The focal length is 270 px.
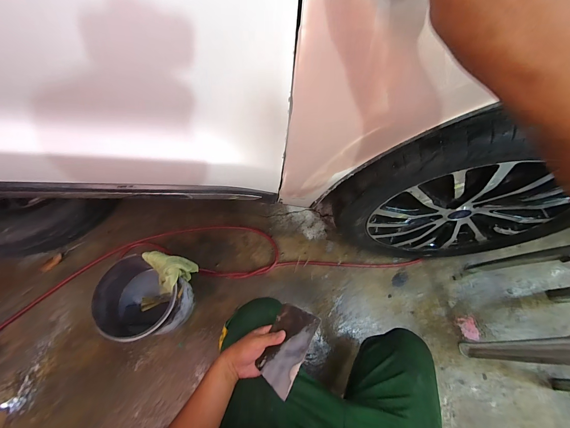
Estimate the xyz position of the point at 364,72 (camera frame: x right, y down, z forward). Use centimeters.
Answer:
(9.5, -16.9, 31.7)

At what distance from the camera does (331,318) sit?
3.116ft

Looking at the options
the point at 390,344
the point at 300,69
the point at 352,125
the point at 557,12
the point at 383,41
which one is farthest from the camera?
the point at 390,344

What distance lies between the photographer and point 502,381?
87.1 centimetres

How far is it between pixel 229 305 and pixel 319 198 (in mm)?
596

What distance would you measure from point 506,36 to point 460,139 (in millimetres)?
363

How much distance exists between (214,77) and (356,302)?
0.867 meters

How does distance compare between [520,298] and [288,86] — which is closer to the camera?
[288,86]

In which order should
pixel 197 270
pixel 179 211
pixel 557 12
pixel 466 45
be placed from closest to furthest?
pixel 557 12
pixel 466 45
pixel 197 270
pixel 179 211

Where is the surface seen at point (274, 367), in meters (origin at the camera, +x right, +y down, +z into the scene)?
(-0.018, 0.277, 0.482)

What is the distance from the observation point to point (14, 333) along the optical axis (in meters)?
0.949

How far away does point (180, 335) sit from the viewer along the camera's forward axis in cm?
94.5

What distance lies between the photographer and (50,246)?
1.010 m

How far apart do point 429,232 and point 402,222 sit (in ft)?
0.394

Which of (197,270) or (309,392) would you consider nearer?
(309,392)

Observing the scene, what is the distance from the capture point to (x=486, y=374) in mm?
882

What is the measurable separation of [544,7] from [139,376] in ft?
3.833

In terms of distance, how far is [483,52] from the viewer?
0.177 meters

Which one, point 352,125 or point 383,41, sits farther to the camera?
point 352,125

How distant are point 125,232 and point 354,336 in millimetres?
991

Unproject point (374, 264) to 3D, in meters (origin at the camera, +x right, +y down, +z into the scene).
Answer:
(0.346, 0.195, 1.027)

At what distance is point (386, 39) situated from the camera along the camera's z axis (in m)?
0.288

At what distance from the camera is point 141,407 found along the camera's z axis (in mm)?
843
